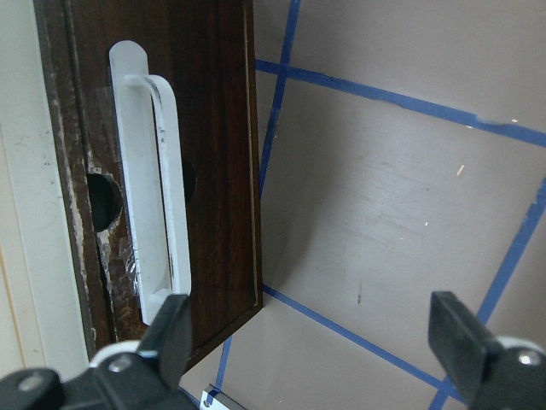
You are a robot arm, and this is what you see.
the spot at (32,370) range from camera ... 10 centimeters
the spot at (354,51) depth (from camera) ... 34 centimeters
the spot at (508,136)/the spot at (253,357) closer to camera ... the spot at (508,136)
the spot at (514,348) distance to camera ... 11 centimeters
